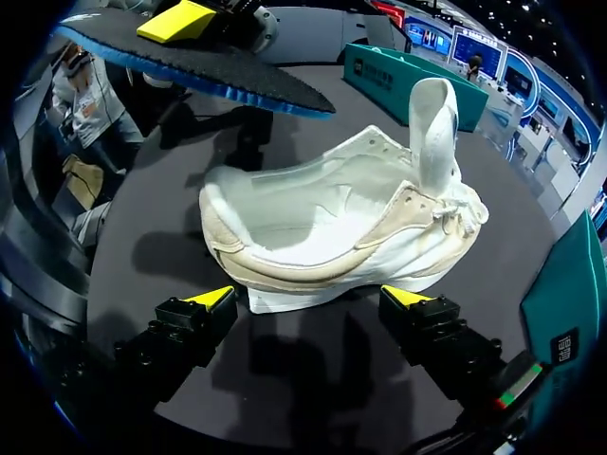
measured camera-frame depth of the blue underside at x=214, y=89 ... 2 in
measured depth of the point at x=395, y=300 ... 4 in
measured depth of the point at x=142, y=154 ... 13 in
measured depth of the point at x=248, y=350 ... 6 in
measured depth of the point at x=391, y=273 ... 5 in
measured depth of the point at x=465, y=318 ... 6 in
